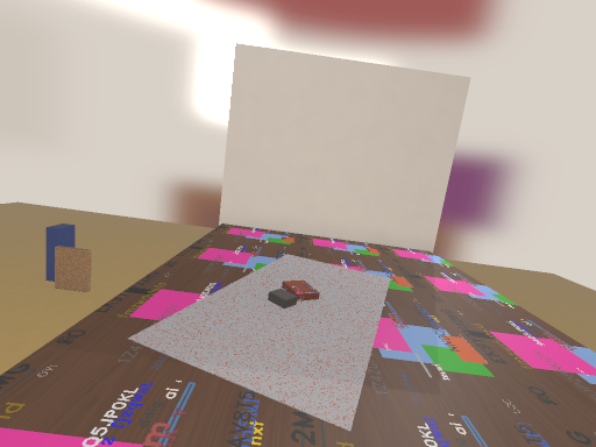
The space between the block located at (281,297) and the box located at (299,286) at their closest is 0.4 inches.
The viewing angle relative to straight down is 80 degrees.
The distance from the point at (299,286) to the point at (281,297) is 2.7 inches.
